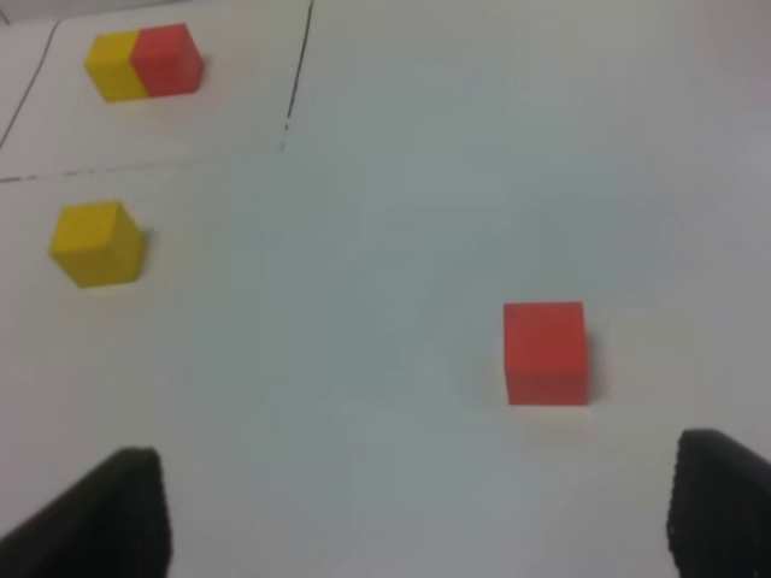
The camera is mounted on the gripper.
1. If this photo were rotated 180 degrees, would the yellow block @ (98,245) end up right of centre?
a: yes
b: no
a
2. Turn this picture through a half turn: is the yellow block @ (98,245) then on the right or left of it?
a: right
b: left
a
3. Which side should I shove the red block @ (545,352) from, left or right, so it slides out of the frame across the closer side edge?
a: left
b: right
a
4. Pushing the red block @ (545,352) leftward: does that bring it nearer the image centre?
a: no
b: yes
b
